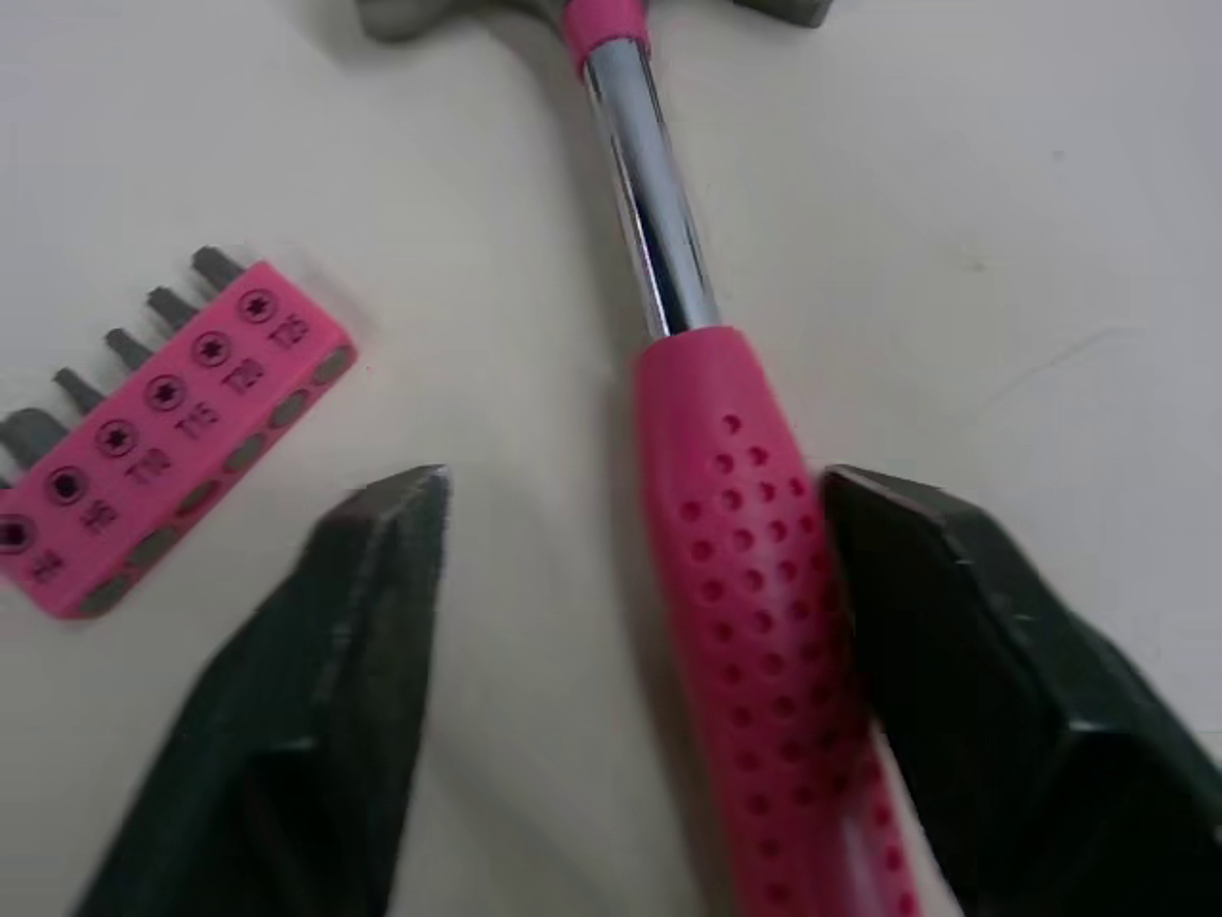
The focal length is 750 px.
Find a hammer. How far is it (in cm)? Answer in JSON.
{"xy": [760, 635], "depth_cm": 8.6}
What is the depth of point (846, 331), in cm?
10.1
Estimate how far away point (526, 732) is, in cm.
9.0
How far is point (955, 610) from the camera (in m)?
0.067
